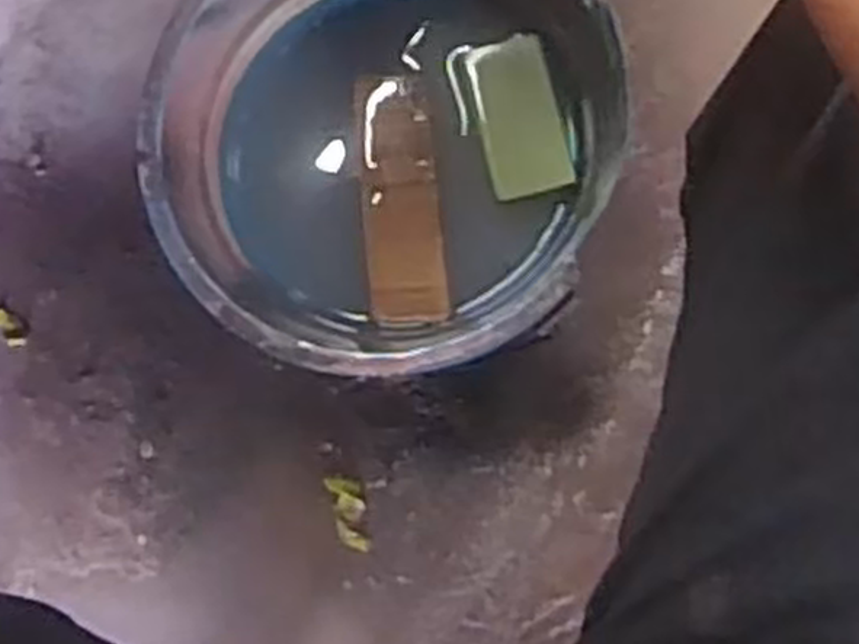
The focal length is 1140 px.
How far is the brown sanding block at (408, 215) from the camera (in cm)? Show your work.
Opposite edges: (387, 76), (412, 325)
Actual size ≈ 16.2 cm
Size in the image = √((412 − 387)² + (325 − 76)²) = 250 px
Depth = focal length × actual size ÷ size in the image = 1140 × 16.2 ÷ 250 = 73.9 cm
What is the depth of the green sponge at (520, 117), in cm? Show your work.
Opposite edges: (498, 42), (541, 194)
Actual size ≈ 9.8 cm
Size in the image = √((541 − 498)² + (194 − 42)²) = 158 px
Depth = focal length × actual size ÷ size in the image = 1140 × 9.8 ÷ 158 = 70.7 cm
